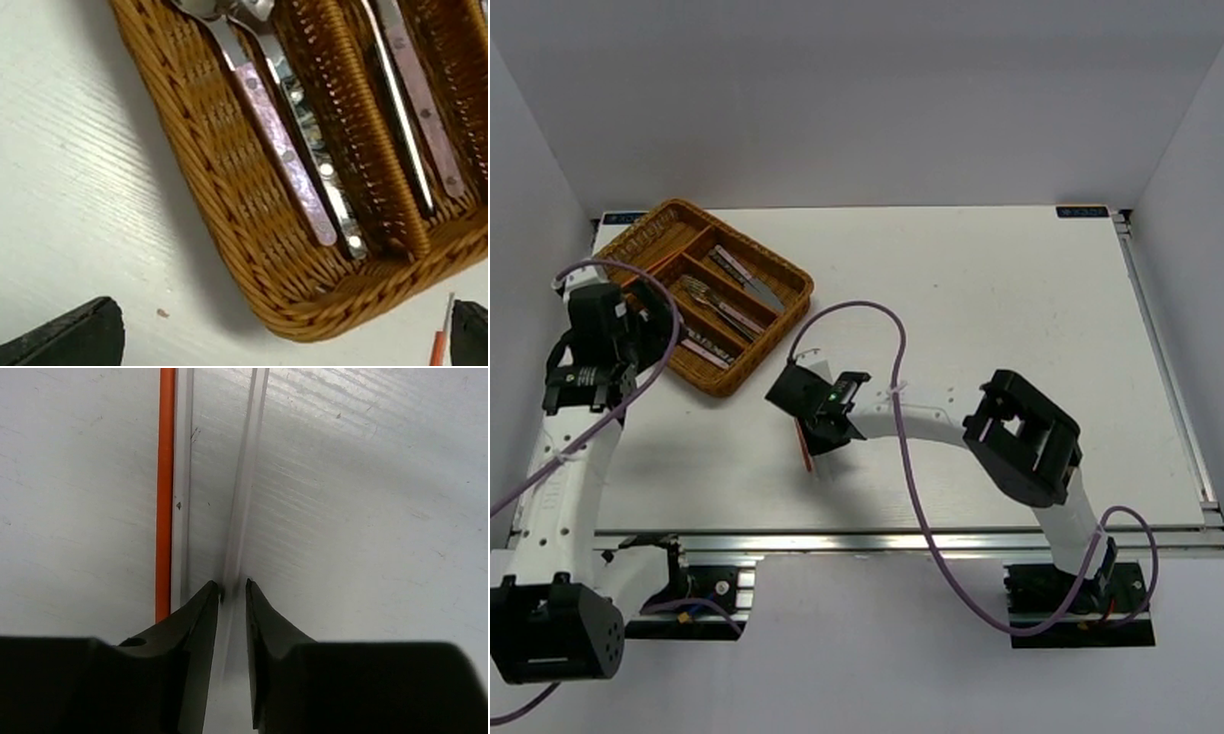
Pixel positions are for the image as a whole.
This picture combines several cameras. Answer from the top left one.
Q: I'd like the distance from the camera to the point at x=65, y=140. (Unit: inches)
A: 13.2 in
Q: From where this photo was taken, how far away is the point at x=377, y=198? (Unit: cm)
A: 34.7 cm
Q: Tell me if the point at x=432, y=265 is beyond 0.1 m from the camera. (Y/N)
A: Y
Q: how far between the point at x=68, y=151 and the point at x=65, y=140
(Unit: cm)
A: 0.6 cm
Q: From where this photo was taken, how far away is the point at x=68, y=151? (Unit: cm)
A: 33.4 cm
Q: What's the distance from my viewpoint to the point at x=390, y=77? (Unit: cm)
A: 37.0 cm
